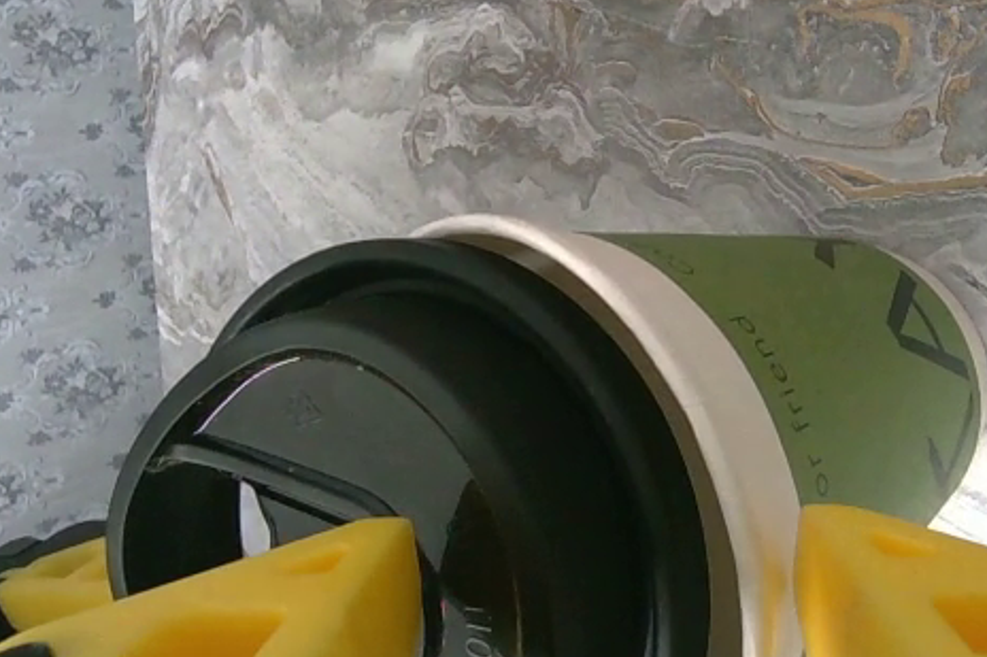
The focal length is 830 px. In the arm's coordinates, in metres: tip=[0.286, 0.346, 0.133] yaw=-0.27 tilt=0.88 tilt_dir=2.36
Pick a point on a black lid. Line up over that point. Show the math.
Black lid: at (415, 381)
Going straight down, the gripper lands at: (605, 549)
Offset right in the image ≈ -0.016 m
Offset up in the image ≈ 0.019 m
Image right, in the arm's axes = (cos(yaw), sin(yaw)) = (cos(-0.27), sin(-0.27)) = (0.964, -0.267)
Image up, in the arm's axes = (-sin(yaw), cos(yaw)) = (0.267, 0.964)
Move = offset right × image right + offset up × image up = -0.016 × (0.964, -0.267) + 0.019 × (0.267, 0.964) = (-0.010, 0.023) m
New position = tip + move = (0.286, 0.346) + (-0.010, 0.023) = (0.276, 0.369) m
Length of the move = √((-0.010)² + 0.023²) = 0.025 m
Already lined up (within 0.02 m)? 0.025 ≥ 0.02, so no
